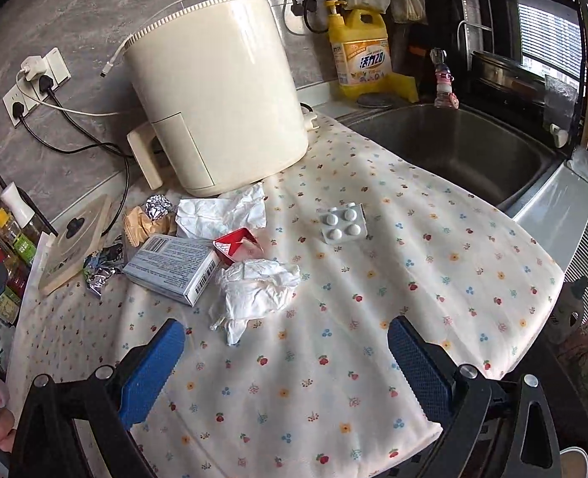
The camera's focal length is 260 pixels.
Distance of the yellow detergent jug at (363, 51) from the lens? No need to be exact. ~43 centimetres
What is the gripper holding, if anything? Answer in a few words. Nothing at all
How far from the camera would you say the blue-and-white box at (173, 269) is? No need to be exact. ~23 centimetres
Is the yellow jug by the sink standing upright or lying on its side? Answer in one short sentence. The yellow jug is standing upright.
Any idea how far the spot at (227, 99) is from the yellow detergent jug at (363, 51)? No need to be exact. ~38 centimetres
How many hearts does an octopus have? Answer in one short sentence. An octopus has three hearts.
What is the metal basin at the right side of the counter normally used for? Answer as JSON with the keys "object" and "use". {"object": "sink", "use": "washing dishes and food"}
